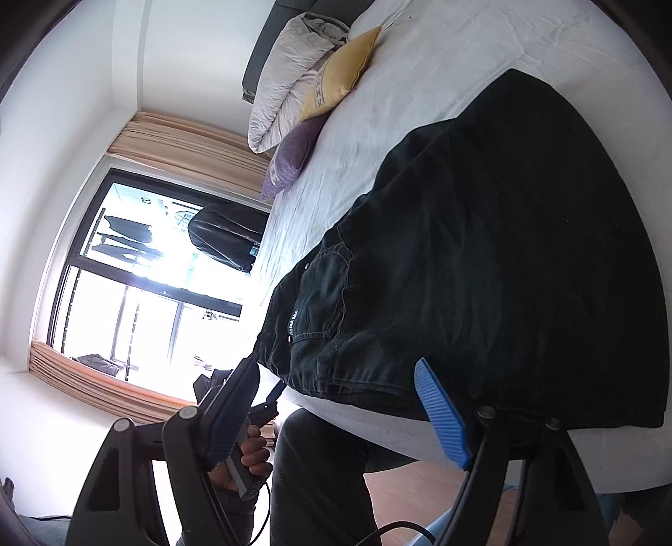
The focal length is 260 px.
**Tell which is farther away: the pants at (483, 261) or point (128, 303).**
point (128, 303)

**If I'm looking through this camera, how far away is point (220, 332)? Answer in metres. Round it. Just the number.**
2.85

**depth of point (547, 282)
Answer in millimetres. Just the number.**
86

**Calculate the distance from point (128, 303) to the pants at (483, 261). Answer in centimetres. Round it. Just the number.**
345

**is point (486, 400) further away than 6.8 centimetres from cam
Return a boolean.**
true

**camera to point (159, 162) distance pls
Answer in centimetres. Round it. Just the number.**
170

